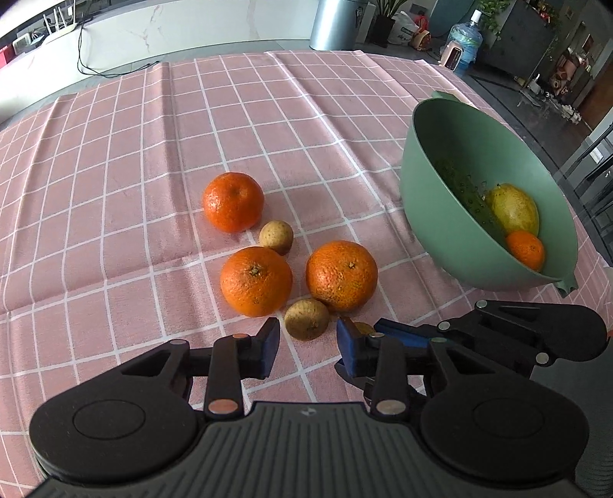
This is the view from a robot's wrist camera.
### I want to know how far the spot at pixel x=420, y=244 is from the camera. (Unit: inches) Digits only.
8.6

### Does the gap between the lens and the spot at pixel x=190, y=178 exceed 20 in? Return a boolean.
false

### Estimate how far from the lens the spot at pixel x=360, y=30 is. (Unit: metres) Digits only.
1.348

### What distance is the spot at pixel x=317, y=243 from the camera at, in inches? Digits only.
8.4

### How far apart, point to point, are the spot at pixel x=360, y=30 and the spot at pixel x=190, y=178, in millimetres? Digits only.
1806

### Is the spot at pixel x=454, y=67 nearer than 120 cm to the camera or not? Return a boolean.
false

